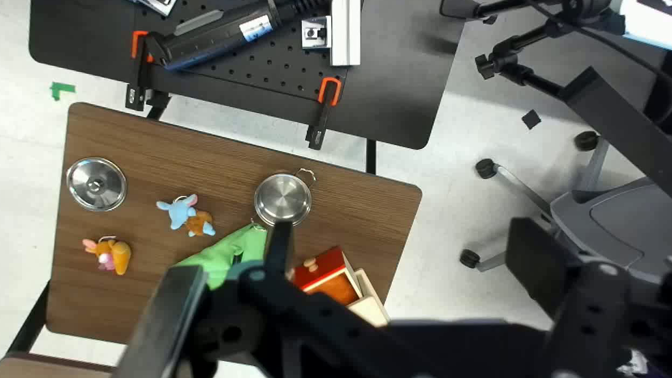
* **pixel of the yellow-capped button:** no yellow-capped button visible
* **closest to lens, the spot at pixel (x=209, y=311) or the spot at pixel (x=361, y=150):** the spot at pixel (x=209, y=311)
* **the spot at pixel (x=365, y=232) camera depth:** 0.749 m
* **Euclidean distance the spot at pixel (x=377, y=193) to the towel at (x=220, y=257):** 0.306 m
